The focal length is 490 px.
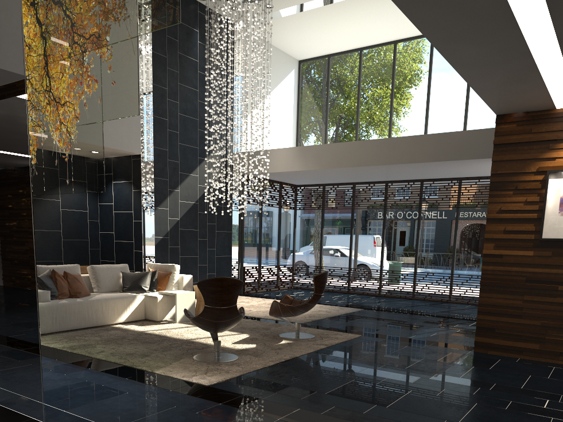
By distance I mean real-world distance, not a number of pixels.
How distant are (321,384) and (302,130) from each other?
10.2m

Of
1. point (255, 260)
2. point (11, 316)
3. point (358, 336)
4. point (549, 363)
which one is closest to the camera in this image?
point (11, 316)

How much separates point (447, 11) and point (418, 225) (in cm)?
868

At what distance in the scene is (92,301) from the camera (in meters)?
6.76

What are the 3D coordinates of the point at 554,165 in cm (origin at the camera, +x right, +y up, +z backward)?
(300, 47, -569)

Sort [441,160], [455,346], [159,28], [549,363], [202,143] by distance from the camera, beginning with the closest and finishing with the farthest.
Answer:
[159,28] < [549,363] < [455,346] < [441,160] < [202,143]

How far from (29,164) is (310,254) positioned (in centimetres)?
1056

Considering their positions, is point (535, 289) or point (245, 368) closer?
point (245, 368)

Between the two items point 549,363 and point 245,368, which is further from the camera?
point 549,363

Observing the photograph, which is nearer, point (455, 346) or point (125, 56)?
point (125, 56)

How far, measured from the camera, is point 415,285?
11.7 metres

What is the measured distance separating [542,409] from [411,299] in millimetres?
8069

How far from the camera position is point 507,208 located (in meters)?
5.91

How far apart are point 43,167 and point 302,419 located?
3.38m

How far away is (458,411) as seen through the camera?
3.65m

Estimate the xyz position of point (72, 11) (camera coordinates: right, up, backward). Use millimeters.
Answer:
(-1751, 1616, -4634)

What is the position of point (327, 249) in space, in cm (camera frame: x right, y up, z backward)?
(122, -101, -1321)

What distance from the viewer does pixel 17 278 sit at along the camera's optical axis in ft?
10.4

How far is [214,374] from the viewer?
4515 millimetres

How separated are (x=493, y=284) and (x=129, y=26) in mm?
4648

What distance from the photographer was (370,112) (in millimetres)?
12838

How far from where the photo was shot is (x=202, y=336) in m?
6.42

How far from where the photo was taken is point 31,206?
10.8 feet
